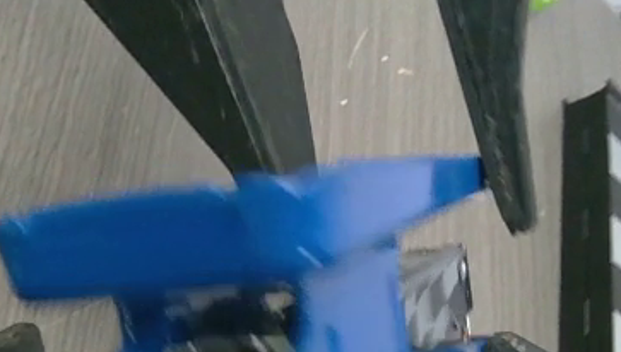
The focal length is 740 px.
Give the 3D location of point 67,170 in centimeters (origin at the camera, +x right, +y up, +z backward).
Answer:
(-9.2, 0.2, -27.8)

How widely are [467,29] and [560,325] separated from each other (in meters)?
0.392

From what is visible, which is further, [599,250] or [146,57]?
[599,250]

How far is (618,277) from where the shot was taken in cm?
47.4

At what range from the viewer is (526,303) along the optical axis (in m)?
0.463

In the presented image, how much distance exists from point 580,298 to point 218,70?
1.313 feet

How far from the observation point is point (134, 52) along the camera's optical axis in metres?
0.142

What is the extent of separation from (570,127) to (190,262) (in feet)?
1.786

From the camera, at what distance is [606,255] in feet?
1.580

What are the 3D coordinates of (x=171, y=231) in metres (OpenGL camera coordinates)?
(-0.013, -0.005, -0.067)

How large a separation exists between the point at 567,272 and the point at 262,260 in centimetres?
46.7

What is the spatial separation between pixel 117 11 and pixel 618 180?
17.99 inches

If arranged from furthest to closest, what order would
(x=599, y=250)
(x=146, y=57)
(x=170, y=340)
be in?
1. (x=599, y=250)
2. (x=146, y=57)
3. (x=170, y=340)

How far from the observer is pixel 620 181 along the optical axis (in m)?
0.525

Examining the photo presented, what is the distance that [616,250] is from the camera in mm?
488

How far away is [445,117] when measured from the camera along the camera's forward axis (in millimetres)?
474

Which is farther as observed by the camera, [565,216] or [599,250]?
[565,216]

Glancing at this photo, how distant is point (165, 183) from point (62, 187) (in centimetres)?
4.6

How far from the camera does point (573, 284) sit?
0.487m

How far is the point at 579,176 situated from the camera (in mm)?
537

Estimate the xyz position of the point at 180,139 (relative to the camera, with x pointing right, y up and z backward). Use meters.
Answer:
(-0.056, 0.015, -0.321)

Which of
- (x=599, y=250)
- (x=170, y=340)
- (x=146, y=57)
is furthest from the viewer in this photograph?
(x=599, y=250)
